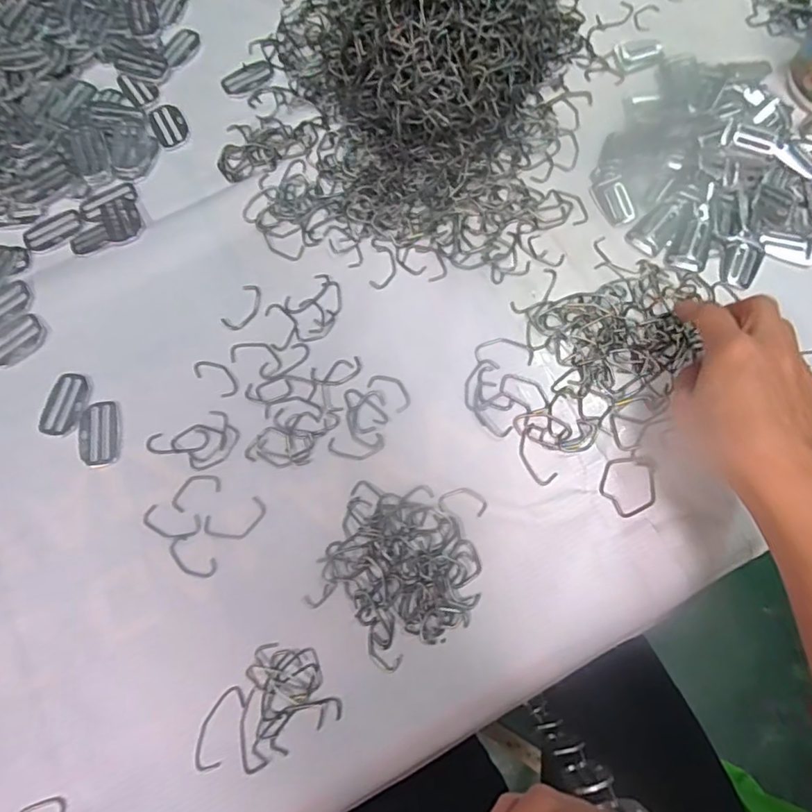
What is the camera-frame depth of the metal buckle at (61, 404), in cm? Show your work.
Edge pixels: (79, 374), (50, 436)
Real size parallel to the image plane: about 4.8 cm
Apparent size = sqrt((79 - 50)^2 + (436 - 374)^2) = 68 px
Focal length: about 550 px
Depth = focal length * real size / apparent size = 550 * 4.8 / 68 = 38.8 cm
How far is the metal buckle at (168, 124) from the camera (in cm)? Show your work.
Edge pixels: (159, 105), (179, 145)
Real size parallel to the image plane: about 3.8 cm
Apparent size = sqrt((179 - 159)^2 + (145 - 105)^2) = 45 px
Depth = focal length * real size / apparent size = 550 * 3.8 / 45 = 46.4 cm
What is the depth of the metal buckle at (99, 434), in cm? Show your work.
Edge pixels: (99, 402), (99, 466)
Real size parallel to the image plane: about 4.5 cm
Apparent size = 466 - 402 = 64 px
Depth = focal length * real size / apparent size = 550 * 4.5 / 64 = 38.7 cm
